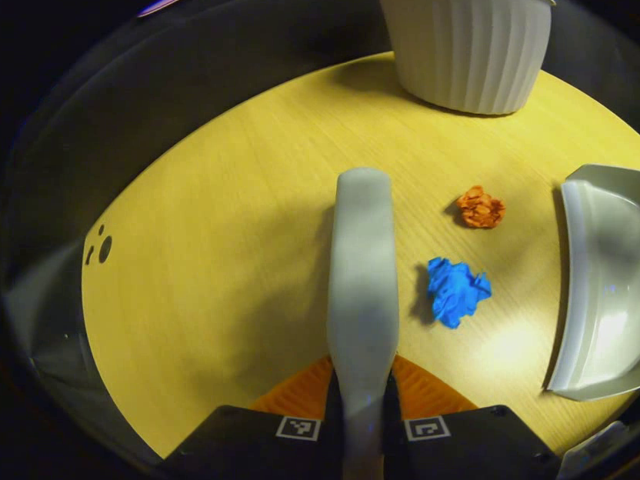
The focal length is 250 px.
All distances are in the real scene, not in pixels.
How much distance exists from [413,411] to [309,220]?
0.614 ft

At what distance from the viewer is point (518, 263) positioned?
0.501ft

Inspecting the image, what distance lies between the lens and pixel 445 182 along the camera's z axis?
0.199m

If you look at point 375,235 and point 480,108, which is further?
point 480,108

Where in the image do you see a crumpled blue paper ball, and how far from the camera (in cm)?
(455, 291), 14.5 cm

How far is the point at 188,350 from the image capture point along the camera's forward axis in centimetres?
20.9

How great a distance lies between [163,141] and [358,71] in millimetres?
348

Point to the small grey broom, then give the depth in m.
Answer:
[363, 272], 0.113 m

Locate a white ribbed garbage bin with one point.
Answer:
(470, 38)

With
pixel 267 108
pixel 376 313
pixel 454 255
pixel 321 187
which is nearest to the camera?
pixel 376 313

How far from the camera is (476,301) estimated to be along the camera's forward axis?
142 millimetres

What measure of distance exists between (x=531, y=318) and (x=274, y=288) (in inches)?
8.71

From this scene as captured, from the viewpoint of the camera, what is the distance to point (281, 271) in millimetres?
211

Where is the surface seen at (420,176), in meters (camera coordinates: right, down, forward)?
(0.092, -0.068, 0.209)

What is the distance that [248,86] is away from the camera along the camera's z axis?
31.2 centimetres

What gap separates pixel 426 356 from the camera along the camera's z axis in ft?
0.495

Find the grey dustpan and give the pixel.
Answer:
(624, 280)

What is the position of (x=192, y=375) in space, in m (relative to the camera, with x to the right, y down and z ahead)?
(-0.142, 0.156, 0.198)

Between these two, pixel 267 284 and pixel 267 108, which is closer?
pixel 267 284

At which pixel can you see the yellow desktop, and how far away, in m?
(228, 218), 0.252 m

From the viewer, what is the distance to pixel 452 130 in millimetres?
220

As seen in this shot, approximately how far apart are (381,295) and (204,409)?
24.5 centimetres
